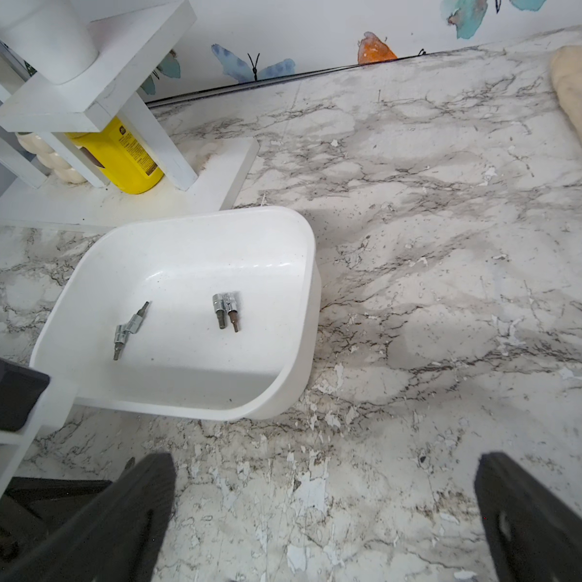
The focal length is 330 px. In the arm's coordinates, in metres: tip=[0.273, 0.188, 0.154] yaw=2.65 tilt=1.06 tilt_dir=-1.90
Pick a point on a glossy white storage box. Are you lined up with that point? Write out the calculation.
Glossy white storage box: pixel (189, 368)
Spot straight below the gripper: (380, 497)
Offset right in the picture: about -0.164 m
Offset up in the picture: about 0.095 m
Picture right, in the arm's axes = (cos(yaw), sin(yaw)) = (cos(2.65), sin(2.65)) = (-0.882, 0.472)
Picture up, in the arm's axes = (-sin(yaw), cos(yaw)) = (-0.472, -0.882)
Move = offset right * picture right + offset up * picture up = -0.164 * (-0.882, 0.472) + 0.095 * (-0.472, -0.882) = (0.100, -0.161) m
Goal = tip + move = (0.273, 0.188) + (0.100, -0.161) = (0.373, 0.027) m
Distance to move = sqrt(0.100^2 + (-0.161)^2) = 0.190 m
Lined up (within 0.02 m)? 0.190 >= 0.02, so no
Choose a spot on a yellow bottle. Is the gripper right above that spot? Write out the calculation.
Yellow bottle: pixel (112, 148)
Spot straight below the gripper: (380, 497)
Offset right in the picture: about -0.259 m
Offset up in the picture: about 0.313 m
Picture right, in the arm's axes = (cos(yaw), sin(yaw)) = (cos(2.65), sin(2.65)) = (-0.882, 0.472)
Picture up, in the arm's axes = (-sin(yaw), cos(yaw)) = (-0.472, -0.882)
Move = offset right * picture right + offset up * picture up = -0.259 * (-0.882, 0.472) + 0.313 * (-0.472, -0.882) = (0.081, -0.398) m
Goal = tip + move = (0.273, 0.188) + (0.081, -0.398) = (0.354, -0.210) m
Distance to move = sqrt(0.081^2 + (-0.398)^2) = 0.406 m
Lined up (within 0.02 m)? 0.406 >= 0.02, so no
